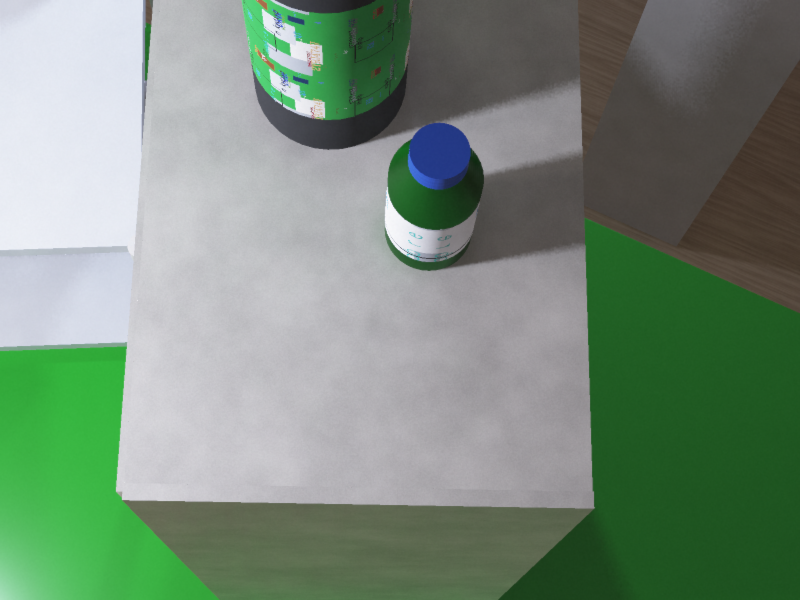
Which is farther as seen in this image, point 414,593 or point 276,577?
point 414,593

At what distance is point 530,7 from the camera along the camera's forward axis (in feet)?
2.67

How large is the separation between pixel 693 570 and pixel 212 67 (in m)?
0.74

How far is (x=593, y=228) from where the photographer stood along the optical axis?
4.573 feet

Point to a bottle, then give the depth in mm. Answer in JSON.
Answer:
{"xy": [432, 197], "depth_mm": 680}

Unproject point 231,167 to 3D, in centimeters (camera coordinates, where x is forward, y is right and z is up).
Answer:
(77.8, -9.6, 7.5)

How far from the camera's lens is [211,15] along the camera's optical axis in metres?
0.81

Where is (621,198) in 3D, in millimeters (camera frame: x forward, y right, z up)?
(2285, 369, 169)

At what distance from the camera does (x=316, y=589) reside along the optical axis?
3.752 ft

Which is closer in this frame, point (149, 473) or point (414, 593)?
point (149, 473)

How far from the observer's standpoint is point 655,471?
1.32 m

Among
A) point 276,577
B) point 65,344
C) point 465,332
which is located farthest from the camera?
point 65,344

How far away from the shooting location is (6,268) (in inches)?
52.96

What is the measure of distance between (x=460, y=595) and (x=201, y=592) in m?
0.26

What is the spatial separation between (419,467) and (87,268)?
0.71m

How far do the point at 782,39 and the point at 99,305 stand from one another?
2.953ft

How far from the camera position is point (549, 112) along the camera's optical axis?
2.607 ft

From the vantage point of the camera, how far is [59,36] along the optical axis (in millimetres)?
1125
